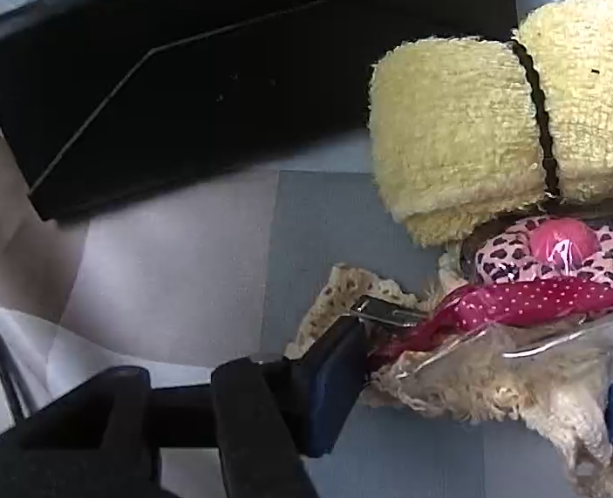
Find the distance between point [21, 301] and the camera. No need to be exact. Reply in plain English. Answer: The estimated depth of point [21, 301] from the camera is 19 cm.
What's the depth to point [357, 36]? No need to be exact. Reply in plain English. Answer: Along the camera's viewing axis, point [357, 36] is 18 cm out.
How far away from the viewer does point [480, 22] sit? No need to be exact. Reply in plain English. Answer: In camera coordinates, point [480, 22] has a depth of 18 cm.
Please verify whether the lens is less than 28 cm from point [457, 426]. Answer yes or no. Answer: yes
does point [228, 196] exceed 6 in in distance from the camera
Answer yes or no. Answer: yes
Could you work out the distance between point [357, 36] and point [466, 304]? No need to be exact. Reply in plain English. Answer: The direct distance between point [357, 36] and point [466, 304] works out to 9 cm.
